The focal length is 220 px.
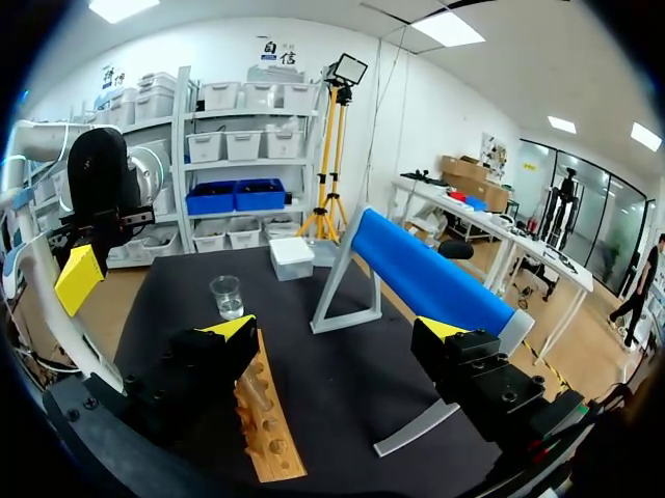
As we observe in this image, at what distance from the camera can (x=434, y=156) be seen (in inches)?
113.52

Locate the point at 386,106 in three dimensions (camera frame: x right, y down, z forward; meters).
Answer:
(0.605, -1.686, 2.294)

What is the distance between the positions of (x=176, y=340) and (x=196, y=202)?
179.0cm

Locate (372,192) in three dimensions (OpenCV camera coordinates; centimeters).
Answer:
(45.8, -64.8, 277.4)

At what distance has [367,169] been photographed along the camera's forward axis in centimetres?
255.9

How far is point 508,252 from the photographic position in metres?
1.366

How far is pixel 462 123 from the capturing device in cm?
280.3

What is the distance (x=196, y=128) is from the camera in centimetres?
155.6

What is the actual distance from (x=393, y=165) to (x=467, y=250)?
172.7 cm

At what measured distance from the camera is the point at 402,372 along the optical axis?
0.349 metres

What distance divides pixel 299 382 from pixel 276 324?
15.2 cm

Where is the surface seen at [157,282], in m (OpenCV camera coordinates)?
(-0.530, 0.119, 0.477)

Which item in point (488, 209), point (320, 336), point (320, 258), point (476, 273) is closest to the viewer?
point (320, 336)

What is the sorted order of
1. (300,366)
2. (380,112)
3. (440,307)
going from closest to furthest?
(440,307)
(300,366)
(380,112)

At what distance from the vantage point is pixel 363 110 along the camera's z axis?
2.213 meters

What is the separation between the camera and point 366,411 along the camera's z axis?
0.909 ft

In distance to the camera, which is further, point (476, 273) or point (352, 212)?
point (352, 212)

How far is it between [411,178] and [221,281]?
2.236 metres

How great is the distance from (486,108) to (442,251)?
366.3 cm

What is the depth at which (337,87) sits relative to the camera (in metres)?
1.398

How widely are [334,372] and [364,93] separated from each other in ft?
8.755

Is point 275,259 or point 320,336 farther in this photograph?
point 275,259

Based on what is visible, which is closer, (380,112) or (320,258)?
(320,258)
